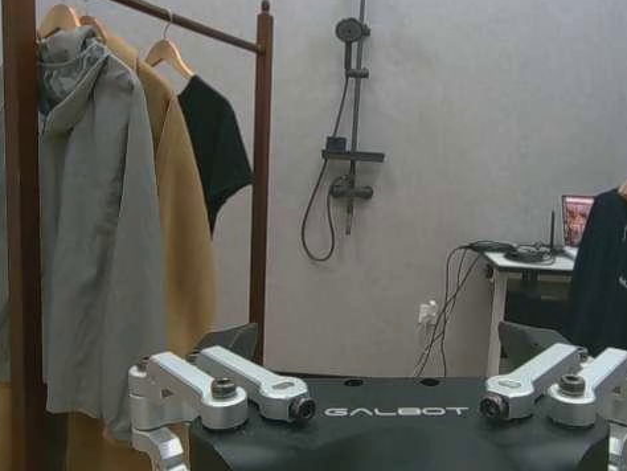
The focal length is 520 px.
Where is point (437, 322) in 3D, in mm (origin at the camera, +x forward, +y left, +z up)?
(2490, -595, -416)

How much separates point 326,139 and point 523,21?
3.421ft

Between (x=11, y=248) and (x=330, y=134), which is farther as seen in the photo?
(x=330, y=134)

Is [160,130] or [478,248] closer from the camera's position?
[160,130]

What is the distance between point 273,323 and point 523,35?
5.817 feet

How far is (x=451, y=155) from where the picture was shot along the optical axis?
2377 millimetres

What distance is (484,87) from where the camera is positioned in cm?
231.7

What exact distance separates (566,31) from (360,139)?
1.055 metres

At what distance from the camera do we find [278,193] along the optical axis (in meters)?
2.477

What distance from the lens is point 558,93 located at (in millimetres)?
2282

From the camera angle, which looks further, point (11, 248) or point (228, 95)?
point (228, 95)

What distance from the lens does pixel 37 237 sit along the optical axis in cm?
99.3

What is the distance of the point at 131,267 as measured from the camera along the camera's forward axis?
0.898 meters

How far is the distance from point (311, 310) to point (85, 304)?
1.661 meters

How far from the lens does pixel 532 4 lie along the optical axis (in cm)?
224.1

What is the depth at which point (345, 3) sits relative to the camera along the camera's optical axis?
7.656ft

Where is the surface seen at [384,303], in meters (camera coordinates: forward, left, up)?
(2.512, -0.343, -0.327)

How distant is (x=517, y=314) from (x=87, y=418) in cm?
169.6

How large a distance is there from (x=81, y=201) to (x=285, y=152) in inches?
61.94

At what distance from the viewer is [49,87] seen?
37.50 inches

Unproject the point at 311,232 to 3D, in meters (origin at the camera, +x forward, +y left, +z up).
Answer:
(2.500, 0.006, 0.016)
